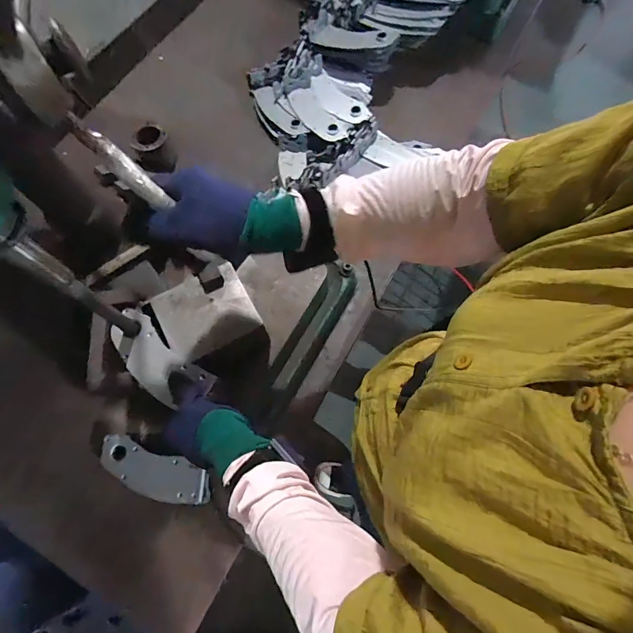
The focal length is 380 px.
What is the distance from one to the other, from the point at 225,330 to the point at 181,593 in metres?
0.388

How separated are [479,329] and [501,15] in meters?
1.098

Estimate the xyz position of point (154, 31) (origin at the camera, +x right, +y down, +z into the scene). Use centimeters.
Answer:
(-56.0, -98.7, 131.3)

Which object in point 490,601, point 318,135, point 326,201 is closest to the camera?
point 490,601

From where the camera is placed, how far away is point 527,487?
0.629 ft

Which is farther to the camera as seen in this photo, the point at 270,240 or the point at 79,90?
the point at 79,90

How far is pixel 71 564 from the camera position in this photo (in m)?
0.563

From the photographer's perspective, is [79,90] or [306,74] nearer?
[306,74]

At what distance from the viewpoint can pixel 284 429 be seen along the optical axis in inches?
50.16

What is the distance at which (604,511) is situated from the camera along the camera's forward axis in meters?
0.169

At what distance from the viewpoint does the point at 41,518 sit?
1.898ft

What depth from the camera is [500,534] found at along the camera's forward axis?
7.68 inches

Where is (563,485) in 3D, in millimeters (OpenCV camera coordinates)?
(119, 81, 182)

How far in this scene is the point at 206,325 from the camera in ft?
1.753

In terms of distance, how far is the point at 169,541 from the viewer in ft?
1.888

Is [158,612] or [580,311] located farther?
[158,612]

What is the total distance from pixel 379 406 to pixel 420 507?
0.585 feet

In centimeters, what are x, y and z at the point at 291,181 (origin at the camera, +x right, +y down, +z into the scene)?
(-4.9, -27.1, 75.8)

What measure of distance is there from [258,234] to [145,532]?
50.4 cm

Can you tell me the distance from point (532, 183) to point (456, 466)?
0.222 metres

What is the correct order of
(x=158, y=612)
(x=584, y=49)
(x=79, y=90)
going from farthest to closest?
1. (x=584, y=49)
2. (x=79, y=90)
3. (x=158, y=612)

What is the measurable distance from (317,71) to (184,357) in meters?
0.696

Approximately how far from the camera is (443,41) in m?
0.991
